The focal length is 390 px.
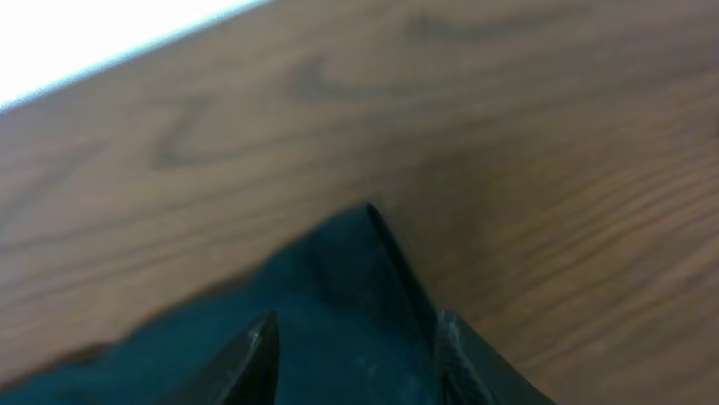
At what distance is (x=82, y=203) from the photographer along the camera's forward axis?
0.755 ft

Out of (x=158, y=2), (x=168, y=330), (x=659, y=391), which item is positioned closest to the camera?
(x=659, y=391)

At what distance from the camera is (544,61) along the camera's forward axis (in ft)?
0.65

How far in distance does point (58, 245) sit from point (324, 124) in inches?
6.71

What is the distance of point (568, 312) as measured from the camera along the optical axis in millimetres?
158

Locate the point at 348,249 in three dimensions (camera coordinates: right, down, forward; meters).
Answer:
(-0.005, 0.022, 0.184)

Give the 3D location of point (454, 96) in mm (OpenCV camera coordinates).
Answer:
(49, -55, 202)

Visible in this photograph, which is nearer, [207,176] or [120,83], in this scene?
[207,176]

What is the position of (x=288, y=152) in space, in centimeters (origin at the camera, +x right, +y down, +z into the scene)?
(-3.9, -2.7, 21.1)

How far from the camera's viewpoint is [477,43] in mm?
209

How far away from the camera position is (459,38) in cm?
21.3

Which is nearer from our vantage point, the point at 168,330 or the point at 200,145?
the point at 168,330

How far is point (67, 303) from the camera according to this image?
20.9cm

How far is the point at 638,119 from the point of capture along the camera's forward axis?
0.18 metres

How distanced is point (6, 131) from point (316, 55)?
226mm

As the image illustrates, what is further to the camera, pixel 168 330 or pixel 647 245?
pixel 168 330

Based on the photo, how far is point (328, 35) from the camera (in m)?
0.23

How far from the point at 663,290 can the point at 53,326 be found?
29.1cm

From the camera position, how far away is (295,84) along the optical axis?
22.6cm

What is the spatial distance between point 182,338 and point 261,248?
5.7 centimetres

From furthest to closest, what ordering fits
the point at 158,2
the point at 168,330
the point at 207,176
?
the point at 158,2
the point at 207,176
the point at 168,330

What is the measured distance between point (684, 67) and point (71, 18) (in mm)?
338

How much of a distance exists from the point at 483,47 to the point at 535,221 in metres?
0.10
